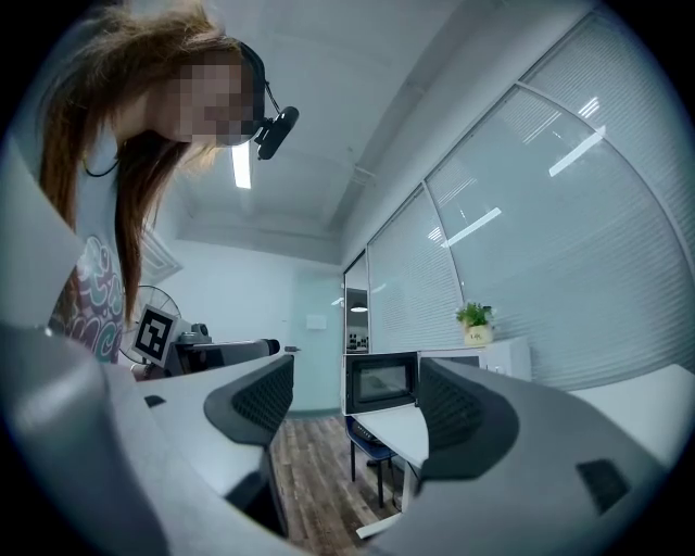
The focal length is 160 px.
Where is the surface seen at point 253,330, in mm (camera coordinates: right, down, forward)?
(-1367, 746, 2038)

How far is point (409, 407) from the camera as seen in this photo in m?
0.564

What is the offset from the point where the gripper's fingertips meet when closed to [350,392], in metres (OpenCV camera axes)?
(0.002, 0.388, 0.446)

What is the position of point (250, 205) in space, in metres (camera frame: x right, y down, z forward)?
(-1.714, -1.216, 2.400)

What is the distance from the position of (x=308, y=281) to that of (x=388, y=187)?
1.818 metres

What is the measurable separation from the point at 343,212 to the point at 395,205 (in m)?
1.563

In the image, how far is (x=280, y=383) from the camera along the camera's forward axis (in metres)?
0.072

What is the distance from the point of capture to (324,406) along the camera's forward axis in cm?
195.2

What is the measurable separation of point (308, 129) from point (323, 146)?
281 millimetres

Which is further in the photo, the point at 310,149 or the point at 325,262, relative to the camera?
the point at 325,262

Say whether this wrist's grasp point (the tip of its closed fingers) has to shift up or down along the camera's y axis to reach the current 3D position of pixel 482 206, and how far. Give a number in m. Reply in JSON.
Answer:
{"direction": "up", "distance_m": 0.459}

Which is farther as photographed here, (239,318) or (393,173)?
(239,318)

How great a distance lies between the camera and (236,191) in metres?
2.234

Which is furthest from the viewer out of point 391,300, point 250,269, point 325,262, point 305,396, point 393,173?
point 325,262

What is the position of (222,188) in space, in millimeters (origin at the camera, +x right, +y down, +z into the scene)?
(-2152, -1483, 2117)

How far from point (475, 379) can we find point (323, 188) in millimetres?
2849

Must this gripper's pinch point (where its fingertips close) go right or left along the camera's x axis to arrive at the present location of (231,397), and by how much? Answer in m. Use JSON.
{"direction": "left", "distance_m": 0.033}

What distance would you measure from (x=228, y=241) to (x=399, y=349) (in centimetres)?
295.7

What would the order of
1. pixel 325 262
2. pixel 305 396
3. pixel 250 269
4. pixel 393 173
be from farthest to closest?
pixel 325 262
pixel 250 269
pixel 305 396
pixel 393 173

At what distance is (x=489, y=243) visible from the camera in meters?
0.714

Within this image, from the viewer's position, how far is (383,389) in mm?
599

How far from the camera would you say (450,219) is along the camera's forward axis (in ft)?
3.211

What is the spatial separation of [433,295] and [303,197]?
2551 millimetres

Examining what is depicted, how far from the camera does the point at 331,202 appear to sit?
8.742ft

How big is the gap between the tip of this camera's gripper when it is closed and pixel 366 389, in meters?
0.617

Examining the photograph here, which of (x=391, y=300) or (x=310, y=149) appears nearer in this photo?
(x=391, y=300)

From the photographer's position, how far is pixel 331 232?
320.9cm
